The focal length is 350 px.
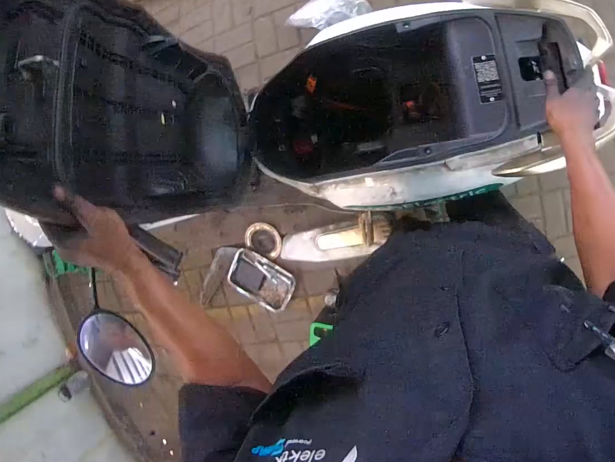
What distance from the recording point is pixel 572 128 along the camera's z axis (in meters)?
0.369

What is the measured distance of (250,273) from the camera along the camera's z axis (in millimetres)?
1587

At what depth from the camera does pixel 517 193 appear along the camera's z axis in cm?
119.5

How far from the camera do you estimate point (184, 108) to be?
0.584 meters

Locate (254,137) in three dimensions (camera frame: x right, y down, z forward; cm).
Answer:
(-14.2, -23.3, 86.3)

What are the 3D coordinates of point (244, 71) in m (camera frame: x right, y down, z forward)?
(-0.317, -0.704, 1.445)

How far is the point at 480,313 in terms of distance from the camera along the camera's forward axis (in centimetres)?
23.8

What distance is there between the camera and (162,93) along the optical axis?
0.506m

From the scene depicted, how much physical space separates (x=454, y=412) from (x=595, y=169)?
1.267ft

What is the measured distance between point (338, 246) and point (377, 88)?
2.468 ft

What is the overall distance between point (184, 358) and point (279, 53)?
137.0 centimetres

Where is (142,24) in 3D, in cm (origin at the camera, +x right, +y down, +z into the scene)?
(-28.3, -30.4, 43.2)

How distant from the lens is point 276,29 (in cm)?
137.7

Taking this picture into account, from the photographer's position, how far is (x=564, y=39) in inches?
15.19

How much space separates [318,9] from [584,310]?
1424mm

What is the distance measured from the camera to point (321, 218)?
4.614ft
